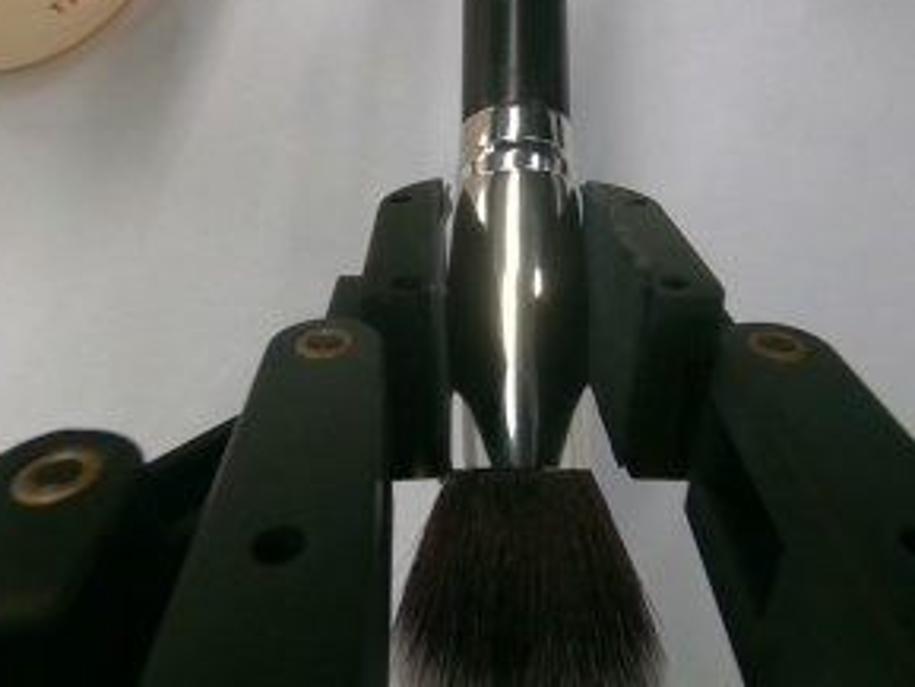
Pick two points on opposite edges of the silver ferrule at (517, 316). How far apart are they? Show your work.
Physical size ≈ 5.4 cm
Endpoints: (517, 106), (517, 466)
Size in pixels = 466 - 106 = 360 px
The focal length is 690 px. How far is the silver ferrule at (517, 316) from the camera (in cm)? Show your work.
Depth = focal length × physical size / size in pixels = 690 × 5.4 / 360 = 10.4 cm
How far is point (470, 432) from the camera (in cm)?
9.6
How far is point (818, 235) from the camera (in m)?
0.167
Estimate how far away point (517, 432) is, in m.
0.094
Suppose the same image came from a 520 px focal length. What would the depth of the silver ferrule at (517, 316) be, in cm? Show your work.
Depth = focal length × physical size / size in pixels = 520 × 5.4 / 360 = 7.8 cm
